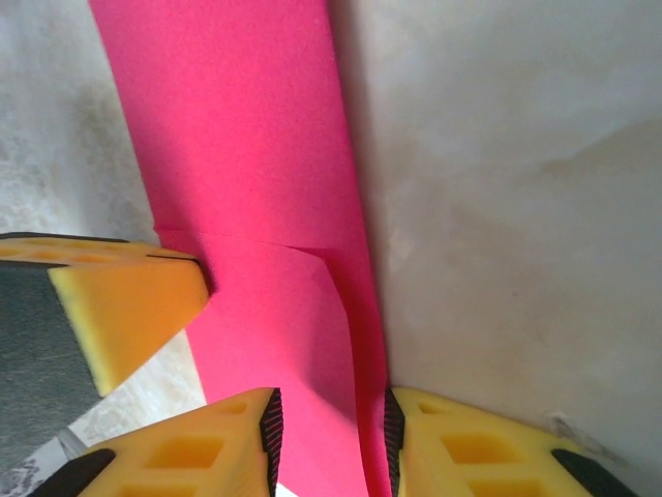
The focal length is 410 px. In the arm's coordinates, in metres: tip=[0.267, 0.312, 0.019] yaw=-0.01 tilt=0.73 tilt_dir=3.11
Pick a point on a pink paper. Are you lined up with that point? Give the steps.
Pink paper: pixel (229, 87)
Where the gripper would land, going straight down: (353, 390)
Error right in the image: about -0.039 m
Error up in the image: about 0.067 m
Image right, in the arm's axes = (cos(yaw), sin(yaw)) = (cos(-0.01), sin(-0.01)) = (1.000, -0.010)
Image up, in the arm's axes = (-sin(yaw), cos(yaw)) = (0.010, 1.000)
Move = error right * image right + error up * image up = -0.039 * (1.000, -0.010) + 0.067 * (0.010, 1.000) = (-0.038, 0.067) m
Goal = tip + move = (0.267, 0.312) + (-0.038, 0.067) = (0.229, 0.379) m
Length of the move = sqrt((-0.038)^2 + 0.067^2) = 0.077 m
Lined up (within 0.02 m)? 0.077 >= 0.02, so no
